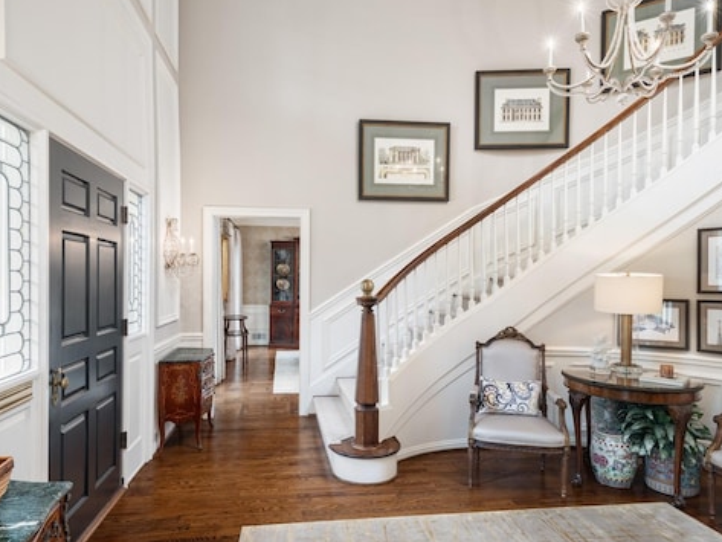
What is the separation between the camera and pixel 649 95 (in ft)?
9.29

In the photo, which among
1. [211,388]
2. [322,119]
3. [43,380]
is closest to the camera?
[43,380]

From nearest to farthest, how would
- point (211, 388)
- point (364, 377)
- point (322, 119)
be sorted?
point (364, 377) → point (211, 388) → point (322, 119)

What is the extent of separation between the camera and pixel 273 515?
8.95 ft

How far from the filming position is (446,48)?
195 inches

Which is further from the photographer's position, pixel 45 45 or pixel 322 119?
pixel 322 119

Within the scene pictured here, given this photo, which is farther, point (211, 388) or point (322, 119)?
point (322, 119)

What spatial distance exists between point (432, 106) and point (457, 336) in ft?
8.65

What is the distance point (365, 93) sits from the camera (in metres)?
4.92

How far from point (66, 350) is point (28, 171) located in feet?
2.95

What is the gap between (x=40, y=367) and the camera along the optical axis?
2146mm

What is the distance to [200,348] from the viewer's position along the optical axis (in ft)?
14.1

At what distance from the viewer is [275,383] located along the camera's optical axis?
6.04m

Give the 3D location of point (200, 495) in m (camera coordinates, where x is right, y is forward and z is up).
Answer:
(-1.06, 2.97, -1.49)

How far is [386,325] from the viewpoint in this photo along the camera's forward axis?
3562 millimetres

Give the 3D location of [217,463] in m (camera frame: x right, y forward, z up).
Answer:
(-1.11, 3.47, -1.49)

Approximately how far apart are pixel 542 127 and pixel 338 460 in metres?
4.00

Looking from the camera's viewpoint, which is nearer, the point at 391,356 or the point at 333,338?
the point at 391,356

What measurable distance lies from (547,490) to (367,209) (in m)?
3.09

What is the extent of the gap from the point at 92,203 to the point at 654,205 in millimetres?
3910

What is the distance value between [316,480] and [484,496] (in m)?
1.16

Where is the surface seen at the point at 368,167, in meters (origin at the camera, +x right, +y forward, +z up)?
(0.08, 4.90, 1.10)

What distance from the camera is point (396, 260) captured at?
487cm
